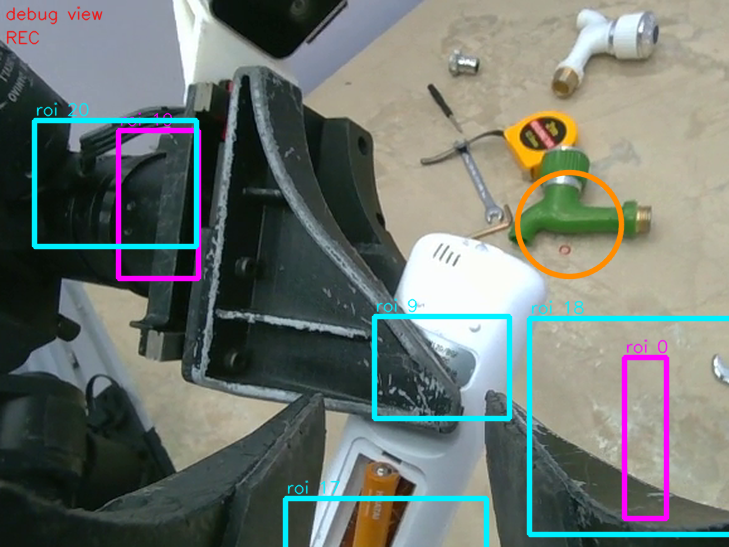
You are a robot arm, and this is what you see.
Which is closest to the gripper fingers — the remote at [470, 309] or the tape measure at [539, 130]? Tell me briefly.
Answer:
Nearer: the remote
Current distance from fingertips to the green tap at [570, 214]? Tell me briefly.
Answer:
Something like 32.0 centimetres.
